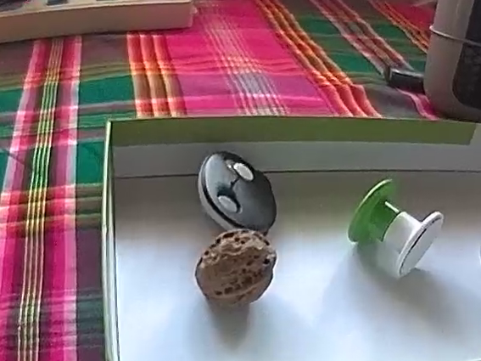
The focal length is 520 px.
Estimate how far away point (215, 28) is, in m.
0.411
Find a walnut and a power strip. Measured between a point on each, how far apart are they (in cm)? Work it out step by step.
Walnut: pixel (234, 271), depth ~ 19.2 cm
Power strip: pixel (154, 2), depth ~ 37.9 cm
Offset across the image ~ 21.8 cm
Depth offset = 37.9 - 19.2 = 18.7 cm
Straight-line distance = sqrt(offset across the image**2 + depth offset**2) = sqrt(21.8**2 + 18.7**2) = 28.7 cm
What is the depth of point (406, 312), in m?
0.217
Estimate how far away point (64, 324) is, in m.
0.194
